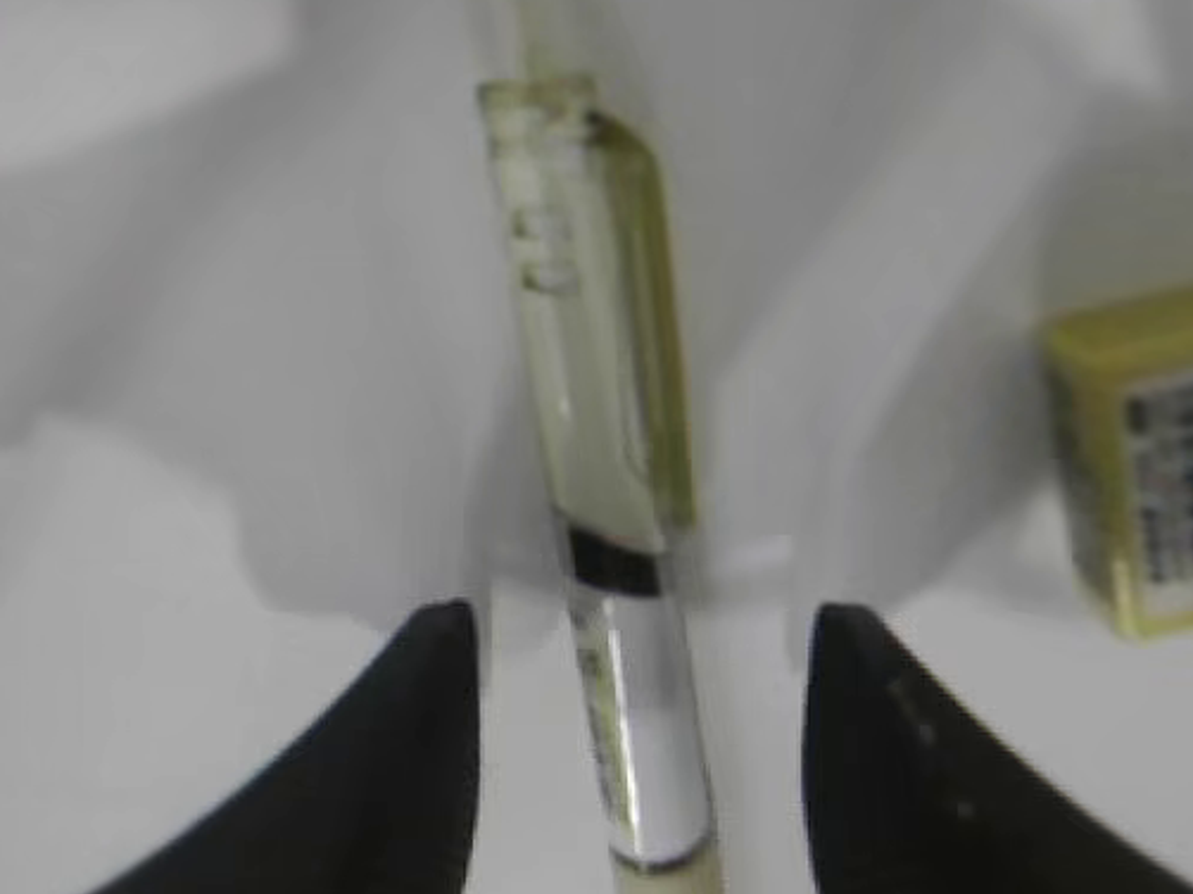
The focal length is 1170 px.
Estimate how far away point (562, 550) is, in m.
0.121
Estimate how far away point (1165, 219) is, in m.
0.116
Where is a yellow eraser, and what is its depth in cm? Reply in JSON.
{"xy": [1177, 386], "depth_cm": 11.2}
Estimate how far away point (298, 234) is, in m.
0.112
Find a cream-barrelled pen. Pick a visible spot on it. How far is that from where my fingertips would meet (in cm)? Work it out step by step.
Where the fingertips would meet: at (643, 723), depth ~ 12.0 cm
Cream-barrelled pen: at (581, 193), depth ~ 11.1 cm
Ahead = object depth - fingertip depth = 11.1 - 12.0 = -0.9 cm
Right of the fingertips ~ -0.6 cm
Down from the fingertips ~ -5.3 cm
Straight-line distance = sqrt(ahead**2 + right**2 + down**2) = sqrt((-0.9)**2 + (-0.6)**2 + (-5.3)**2) = 5.4 cm
